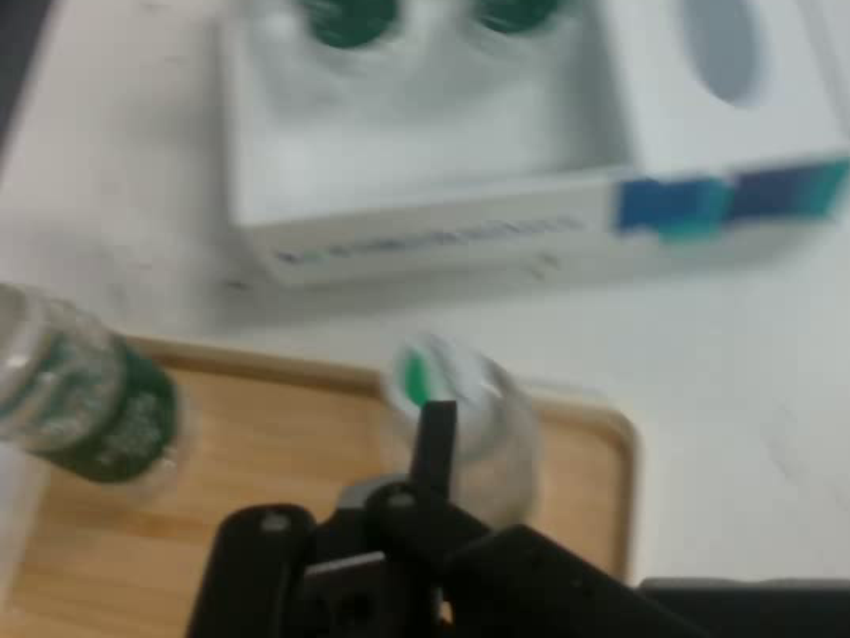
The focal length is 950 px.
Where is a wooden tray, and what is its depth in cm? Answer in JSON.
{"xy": [290, 431], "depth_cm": 47.7}
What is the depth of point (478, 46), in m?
0.557
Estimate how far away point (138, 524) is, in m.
0.464
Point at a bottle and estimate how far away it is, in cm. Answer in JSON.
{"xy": [86, 404], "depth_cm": 37.0}
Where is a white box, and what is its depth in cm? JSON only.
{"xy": [681, 108], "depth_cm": 46.1}
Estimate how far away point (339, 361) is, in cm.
48.9
